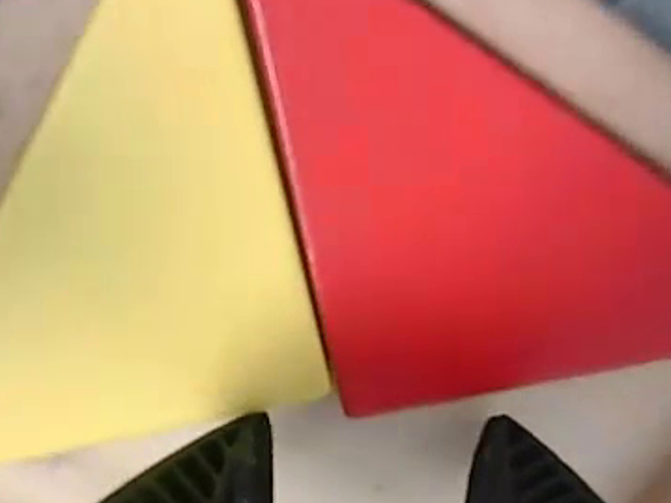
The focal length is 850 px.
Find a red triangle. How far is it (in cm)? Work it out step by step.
Pixel: (492, 247)
Endpoints: (334, 373), (538, 87)
Span in the image = √((538 − 334)² + (373 − 87)²) = 351 px
Actual span ≈ 5.1 cm
Distance from the camera = focal length × actual span ÷ span in the image = 850 × 5.1 ÷ 351 = 12.4 cm
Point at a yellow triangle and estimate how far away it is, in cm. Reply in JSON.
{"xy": [131, 296], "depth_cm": 13.0}
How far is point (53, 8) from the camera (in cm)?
11.7
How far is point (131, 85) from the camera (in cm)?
12.0
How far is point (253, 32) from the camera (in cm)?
11.8
